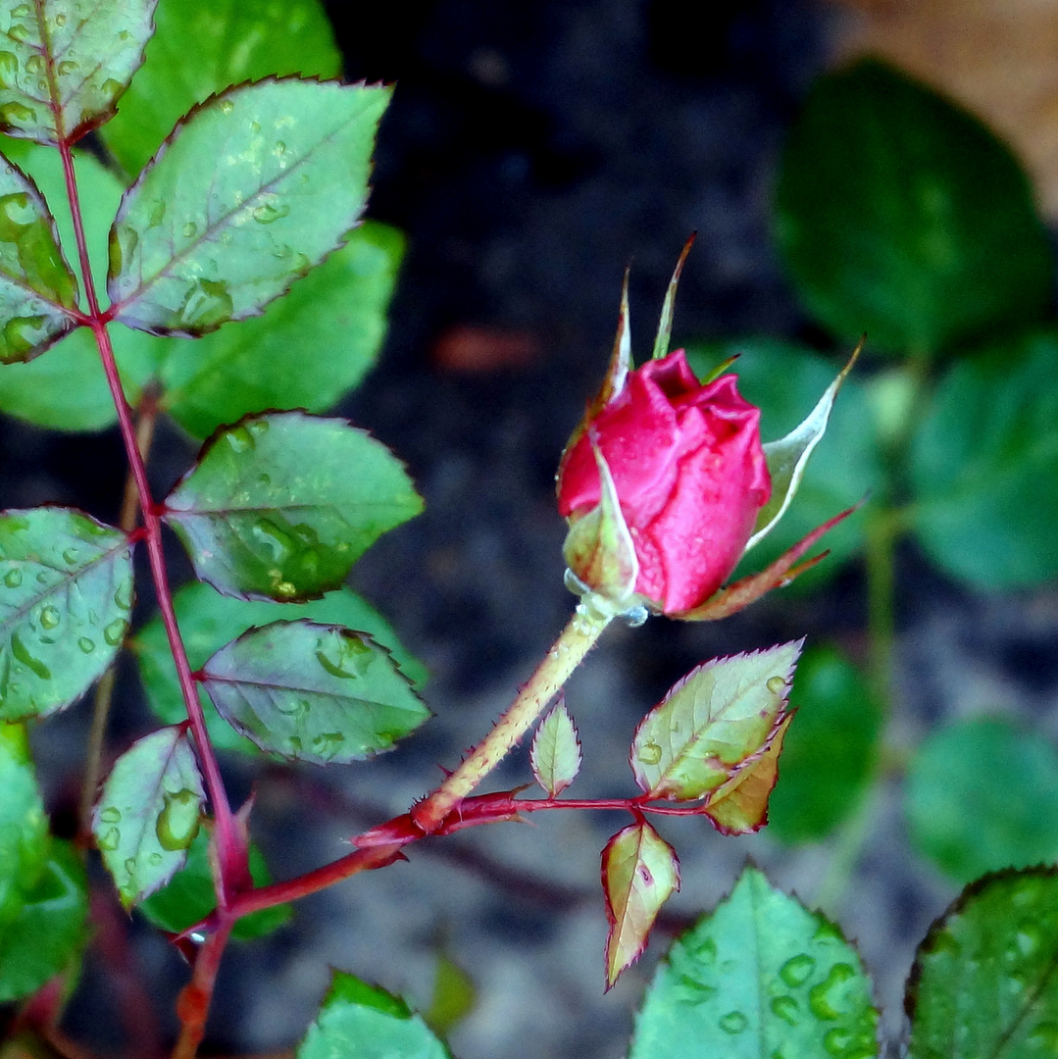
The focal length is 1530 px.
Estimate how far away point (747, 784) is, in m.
0.154
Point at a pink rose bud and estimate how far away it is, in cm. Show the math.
Pixel: (669, 483)
Edge pixels: (653, 608), (681, 349)
Apparent span = √((681 − 653)² + (608 − 349)²) = 261 px
Real span ≈ 2.4 cm
Depth = focal length × real span / apparent span = 1530 × 2.4 / 261 = 14.1 cm
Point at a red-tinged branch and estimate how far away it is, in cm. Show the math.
Pixel: (160, 575)
Edge pixels: (60, 146), (228, 898)
Apparent span = √((228 − 60)² + (898 − 146)²) = 771 px
Real span ≈ 7.9 cm
Depth = focal length × real span / apparent span = 1530 × 7.9 / 771 = 15.7 cm
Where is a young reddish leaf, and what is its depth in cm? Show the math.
Pixel: (242, 203)
Edge pixels: (118, 318), (382, 87)
Apparent span = √((382 − 118)² + (318 − 87)²) = 351 px
Real span ≈ 3.5 cm
Depth = focal length × real span / apparent span = 1530 × 3.5 / 351 = 15.3 cm
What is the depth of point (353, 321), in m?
0.191
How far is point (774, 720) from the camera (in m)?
0.152
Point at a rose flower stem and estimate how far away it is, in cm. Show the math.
Pixel: (515, 718)
Edge pixels: (422, 829), (599, 614)
Apparent span = √((599 − 422)² + (829 − 614)²) = 278 px
Real span ≈ 2.7 cm
Depth = focal length × real span / apparent span = 1530 × 2.7 / 278 = 14.9 cm
